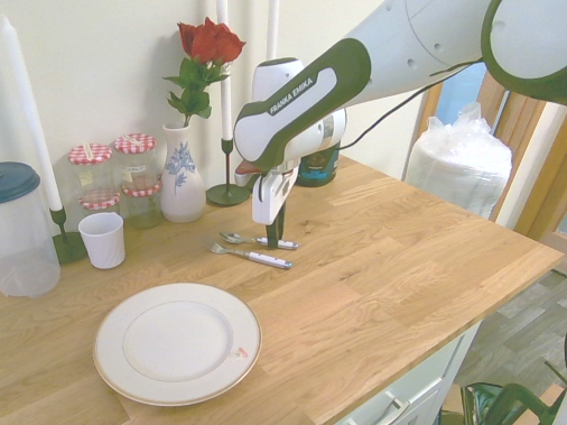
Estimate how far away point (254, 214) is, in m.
0.770
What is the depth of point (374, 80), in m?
0.474
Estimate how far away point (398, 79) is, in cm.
46.9
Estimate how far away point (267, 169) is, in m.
0.648
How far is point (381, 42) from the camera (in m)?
0.456
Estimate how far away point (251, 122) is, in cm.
61.3
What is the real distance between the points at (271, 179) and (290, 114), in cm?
20.3
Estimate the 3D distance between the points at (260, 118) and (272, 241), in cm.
32.1
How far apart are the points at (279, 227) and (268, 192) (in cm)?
17.7
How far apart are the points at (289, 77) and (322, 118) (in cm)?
17.0
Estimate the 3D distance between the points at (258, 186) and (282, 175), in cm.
8.2
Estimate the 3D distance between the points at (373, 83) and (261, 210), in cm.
31.5
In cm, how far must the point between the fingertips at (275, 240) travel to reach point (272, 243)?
2.9
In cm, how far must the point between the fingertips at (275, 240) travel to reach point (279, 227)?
2.9
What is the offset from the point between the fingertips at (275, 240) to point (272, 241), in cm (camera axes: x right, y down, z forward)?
-0.8, 0.4, -3.1
